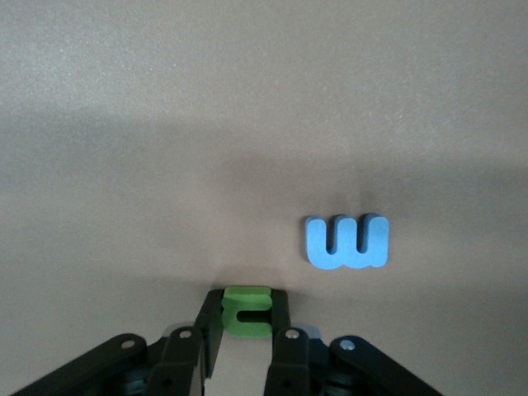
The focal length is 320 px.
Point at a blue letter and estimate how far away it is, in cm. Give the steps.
Pixel: (347, 241)
Endpoints: (304, 243), (388, 240)
Apparent size = sqrt((388 - 304)^2 + (243 - 240)^2) = 84 px
True size: about 3.7 cm
Depth = focal length * true size / apparent size = 320 * 3.7 / 84 = 14.1 cm
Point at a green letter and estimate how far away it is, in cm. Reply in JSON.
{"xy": [247, 309], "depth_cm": 15.0}
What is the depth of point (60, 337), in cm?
16.2
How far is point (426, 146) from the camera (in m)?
0.140
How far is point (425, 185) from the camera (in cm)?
14.4
